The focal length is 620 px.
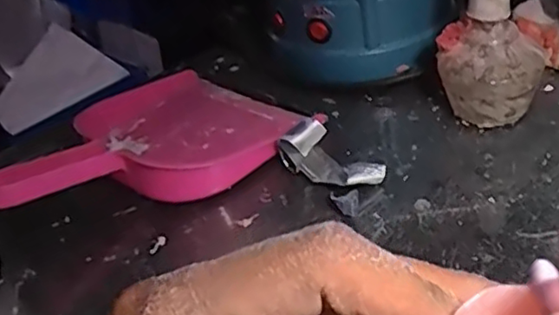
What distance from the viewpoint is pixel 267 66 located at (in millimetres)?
562

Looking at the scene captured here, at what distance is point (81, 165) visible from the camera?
427 millimetres

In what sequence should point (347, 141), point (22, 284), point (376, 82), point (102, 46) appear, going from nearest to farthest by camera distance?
point (22, 284) → point (347, 141) → point (376, 82) → point (102, 46)

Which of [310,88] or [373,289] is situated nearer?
[373,289]

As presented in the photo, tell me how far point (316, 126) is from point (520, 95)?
0.14 meters

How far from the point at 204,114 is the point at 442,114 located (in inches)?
7.61

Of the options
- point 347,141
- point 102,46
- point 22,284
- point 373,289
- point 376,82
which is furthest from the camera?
point 102,46

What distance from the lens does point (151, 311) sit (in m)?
0.15

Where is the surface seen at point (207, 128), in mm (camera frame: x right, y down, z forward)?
(-56, -23, 501)

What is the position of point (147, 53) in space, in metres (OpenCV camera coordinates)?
(-0.142, -0.114, 0.696)

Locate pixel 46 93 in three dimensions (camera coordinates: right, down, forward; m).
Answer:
(-0.217, -0.061, 0.615)

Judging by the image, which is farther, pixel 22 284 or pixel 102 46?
pixel 102 46

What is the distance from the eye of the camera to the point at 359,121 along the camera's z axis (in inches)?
18.83

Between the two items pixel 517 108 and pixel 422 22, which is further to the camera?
pixel 422 22

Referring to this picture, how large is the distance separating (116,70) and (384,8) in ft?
1.00

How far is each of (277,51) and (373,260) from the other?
1.398 feet

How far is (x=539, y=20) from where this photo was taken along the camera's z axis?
0.48m

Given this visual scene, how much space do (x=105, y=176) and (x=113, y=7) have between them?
495 millimetres

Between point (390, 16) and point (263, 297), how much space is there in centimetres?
38.8

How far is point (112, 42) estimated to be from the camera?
72.7 cm

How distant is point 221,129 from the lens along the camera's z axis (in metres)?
0.49

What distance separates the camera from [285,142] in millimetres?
436

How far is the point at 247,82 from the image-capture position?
1.899ft
